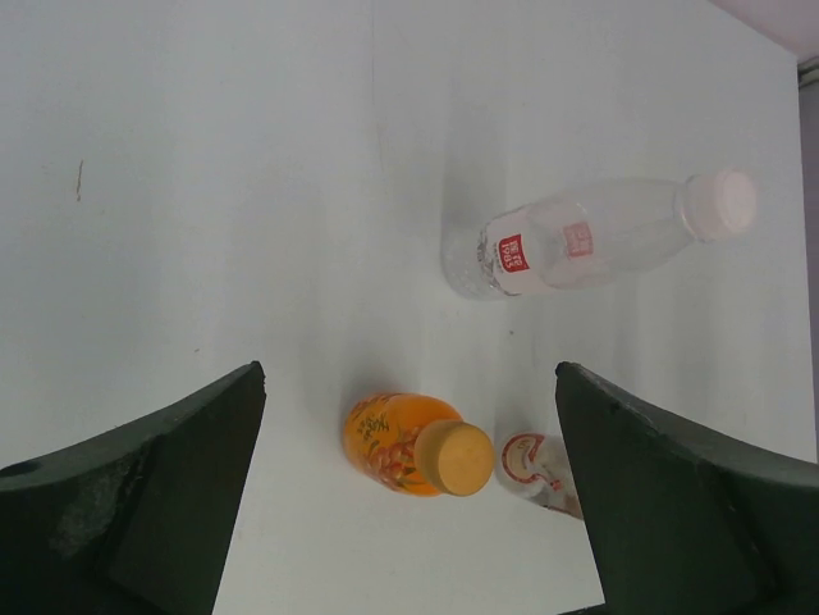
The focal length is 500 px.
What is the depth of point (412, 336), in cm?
40.5
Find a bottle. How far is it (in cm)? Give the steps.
Pixel: (579, 237)
Edge pixels: (585, 187), (615, 276)
Apparent span = √((615 - 585)² + (276 - 187)²) = 94 px
Real span ≈ 5.5 cm
Distance from the camera = focal length × real span / apparent span = 500 × 5.5 / 94 = 29.3 cm
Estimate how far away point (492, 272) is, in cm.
36.1
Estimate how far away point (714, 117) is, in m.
0.62
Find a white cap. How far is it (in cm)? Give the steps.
Pixel: (721, 205)
Edge pixels: (685, 211), (755, 197)
Apparent span = √((755 - 685)² + (211 - 197)²) = 71 px
Real span ≈ 3.3 cm
Distance from the camera = focal length × real span / apparent span = 500 × 3.3 / 71 = 23.2 cm
